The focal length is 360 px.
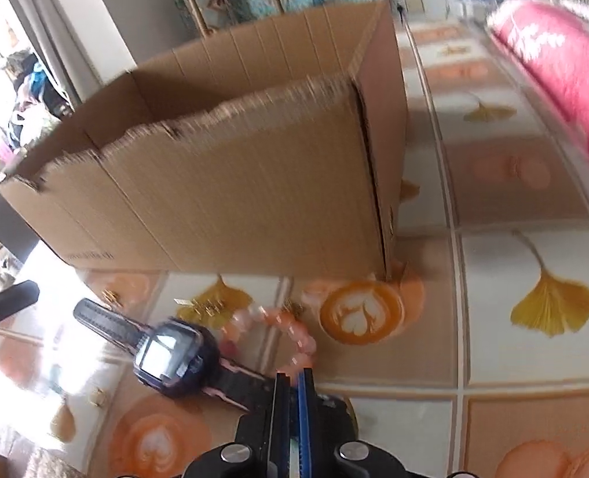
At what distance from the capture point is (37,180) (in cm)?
19.9

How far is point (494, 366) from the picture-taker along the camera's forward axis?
13.9 cm

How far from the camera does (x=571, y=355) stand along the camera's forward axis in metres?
0.12

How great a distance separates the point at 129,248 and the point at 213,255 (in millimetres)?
73

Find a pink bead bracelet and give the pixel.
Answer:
[289, 326]

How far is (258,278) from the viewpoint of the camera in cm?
22.3

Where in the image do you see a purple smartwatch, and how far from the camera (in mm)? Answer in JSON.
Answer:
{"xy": [173, 357], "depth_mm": 173}

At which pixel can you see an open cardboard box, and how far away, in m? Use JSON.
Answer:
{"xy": [237, 192], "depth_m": 0.168}

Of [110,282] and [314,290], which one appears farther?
[110,282]

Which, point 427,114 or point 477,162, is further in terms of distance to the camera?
point 427,114

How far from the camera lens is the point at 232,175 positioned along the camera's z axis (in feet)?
0.52

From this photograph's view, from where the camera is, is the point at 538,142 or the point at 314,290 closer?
the point at 314,290

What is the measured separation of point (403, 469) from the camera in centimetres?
6.6

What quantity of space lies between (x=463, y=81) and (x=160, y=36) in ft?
5.86

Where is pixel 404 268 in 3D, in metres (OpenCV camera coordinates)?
(0.063, 0.016, 0.196)

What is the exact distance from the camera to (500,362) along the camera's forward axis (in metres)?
0.14

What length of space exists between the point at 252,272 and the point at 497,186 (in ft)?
0.58

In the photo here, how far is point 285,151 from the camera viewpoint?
5.59 inches

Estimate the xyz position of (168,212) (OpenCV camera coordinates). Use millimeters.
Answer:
(-71, -17, 194)

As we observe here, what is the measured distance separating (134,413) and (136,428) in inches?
0.40
